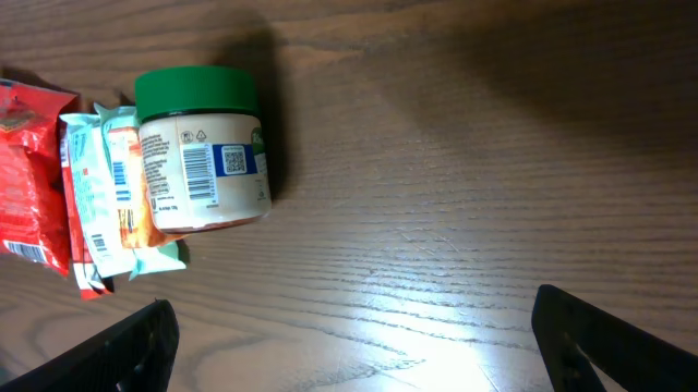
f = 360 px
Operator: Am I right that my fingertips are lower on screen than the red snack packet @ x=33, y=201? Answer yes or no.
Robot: Yes
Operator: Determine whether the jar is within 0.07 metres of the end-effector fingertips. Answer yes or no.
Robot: No
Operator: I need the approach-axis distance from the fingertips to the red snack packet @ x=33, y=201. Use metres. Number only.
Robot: 0.185
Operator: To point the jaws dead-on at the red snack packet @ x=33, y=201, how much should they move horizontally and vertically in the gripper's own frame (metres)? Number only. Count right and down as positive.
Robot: -0.257, 0.054
